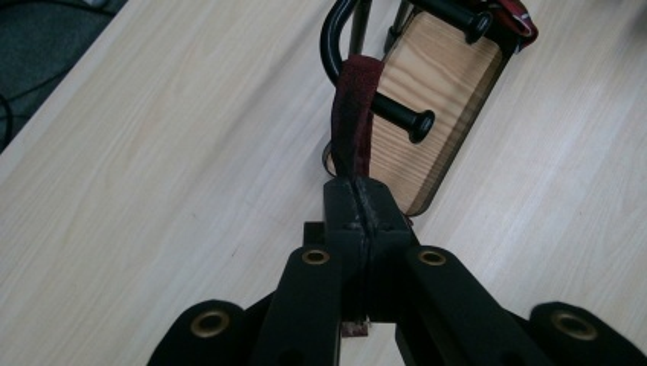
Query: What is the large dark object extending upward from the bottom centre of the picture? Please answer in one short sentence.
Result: It is a black gripper with jointed jaws.
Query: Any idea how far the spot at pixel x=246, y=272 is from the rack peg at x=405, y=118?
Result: ~9.2 inches
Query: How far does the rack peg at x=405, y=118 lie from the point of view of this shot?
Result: ~4.3 inches
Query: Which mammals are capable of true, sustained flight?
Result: Bats
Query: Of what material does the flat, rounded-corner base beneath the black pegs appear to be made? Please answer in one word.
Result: Wood
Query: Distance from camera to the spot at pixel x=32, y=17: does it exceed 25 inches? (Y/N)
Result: Y
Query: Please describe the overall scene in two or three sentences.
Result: A black gripper is closed at the end of a dark red strip of material, above a pale surface with a wood-grain pattern. Beyond it stands a black rack with round-ended pegs over a rectangular base, and another piece of red material is visible near the top right. A darker area with black cables can be seen in the top left corner.
